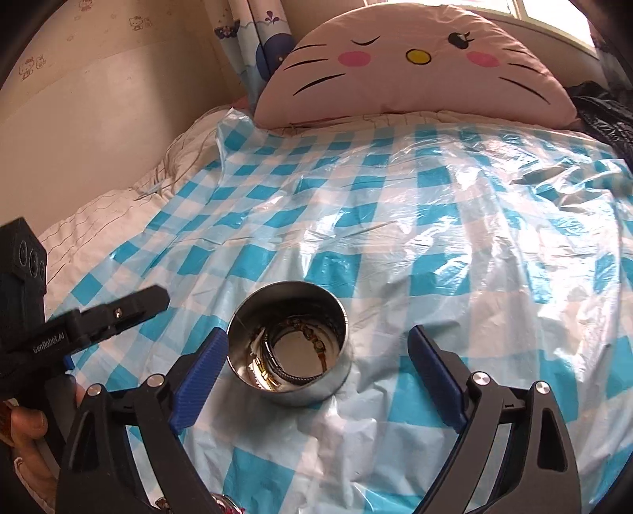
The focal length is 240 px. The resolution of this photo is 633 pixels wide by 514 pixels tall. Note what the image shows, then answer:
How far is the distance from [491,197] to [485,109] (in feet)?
1.537

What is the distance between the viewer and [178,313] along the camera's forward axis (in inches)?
10.10

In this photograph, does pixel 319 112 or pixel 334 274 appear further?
pixel 319 112

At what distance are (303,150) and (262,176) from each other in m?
0.159

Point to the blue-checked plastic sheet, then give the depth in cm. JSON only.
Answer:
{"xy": [435, 244], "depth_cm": 23.4}

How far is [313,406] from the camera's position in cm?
17.1

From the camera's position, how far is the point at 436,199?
0.995 ft

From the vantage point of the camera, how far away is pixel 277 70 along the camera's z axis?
0.630 metres

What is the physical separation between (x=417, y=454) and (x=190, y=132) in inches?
37.74

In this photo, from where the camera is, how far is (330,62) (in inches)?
21.69

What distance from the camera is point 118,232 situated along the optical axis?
376mm

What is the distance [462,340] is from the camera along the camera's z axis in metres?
0.151

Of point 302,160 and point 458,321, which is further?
point 302,160

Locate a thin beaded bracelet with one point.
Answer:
[316,348]

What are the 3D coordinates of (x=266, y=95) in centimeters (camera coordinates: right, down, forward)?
(-17.6, -58.3, 67.3)

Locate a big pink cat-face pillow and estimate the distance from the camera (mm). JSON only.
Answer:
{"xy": [414, 67], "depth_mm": 473}

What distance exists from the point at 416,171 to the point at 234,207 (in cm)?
34.5

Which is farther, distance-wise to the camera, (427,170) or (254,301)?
(427,170)

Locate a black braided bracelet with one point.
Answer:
(284,373)

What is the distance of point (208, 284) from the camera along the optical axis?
0.932 feet

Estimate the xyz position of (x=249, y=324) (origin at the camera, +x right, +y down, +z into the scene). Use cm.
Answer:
(-6.0, 5.2, 20.4)
